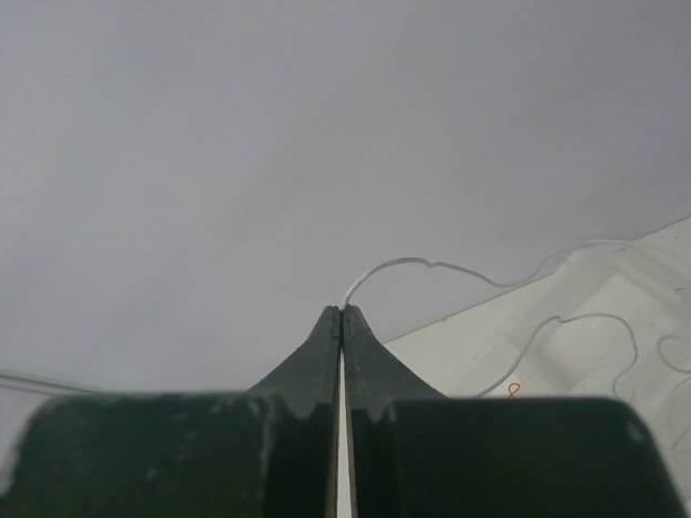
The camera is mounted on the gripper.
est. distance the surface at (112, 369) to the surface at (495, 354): 752 millimetres
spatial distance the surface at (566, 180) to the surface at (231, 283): 430 millimetres
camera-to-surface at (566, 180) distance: 432 millimetres
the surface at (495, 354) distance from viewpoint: 518 millimetres
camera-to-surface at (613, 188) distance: 444 millimetres
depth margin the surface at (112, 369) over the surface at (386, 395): 789 millimetres
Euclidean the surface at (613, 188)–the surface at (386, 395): 470 millimetres
